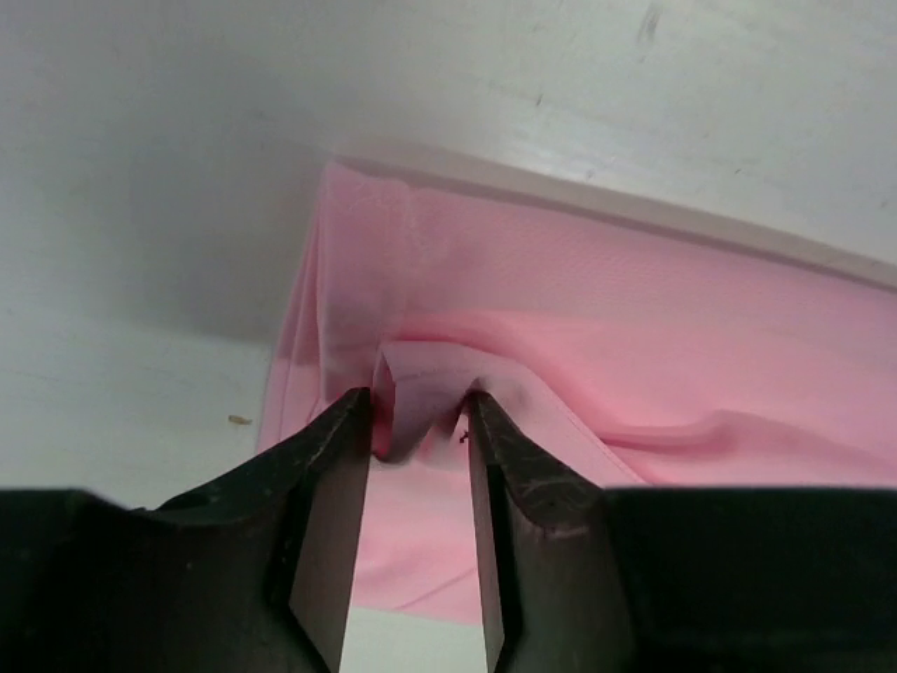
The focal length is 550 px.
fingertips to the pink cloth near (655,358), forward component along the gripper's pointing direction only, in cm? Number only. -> 1.9
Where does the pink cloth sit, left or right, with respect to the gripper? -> right
